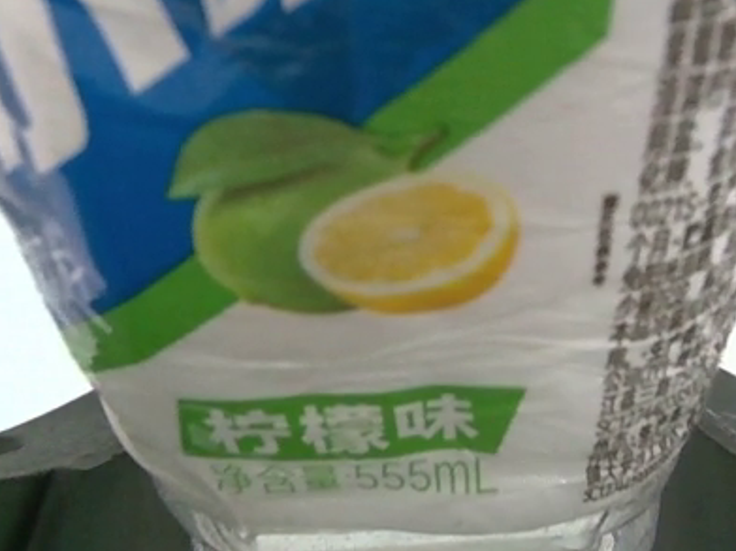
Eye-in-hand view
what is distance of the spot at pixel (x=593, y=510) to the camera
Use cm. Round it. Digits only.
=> 8
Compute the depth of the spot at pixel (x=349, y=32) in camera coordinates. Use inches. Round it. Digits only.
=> 2
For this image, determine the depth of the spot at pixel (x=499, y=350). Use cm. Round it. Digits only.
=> 6
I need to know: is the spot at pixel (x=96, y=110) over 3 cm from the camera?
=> Yep
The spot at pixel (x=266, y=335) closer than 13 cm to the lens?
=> Yep
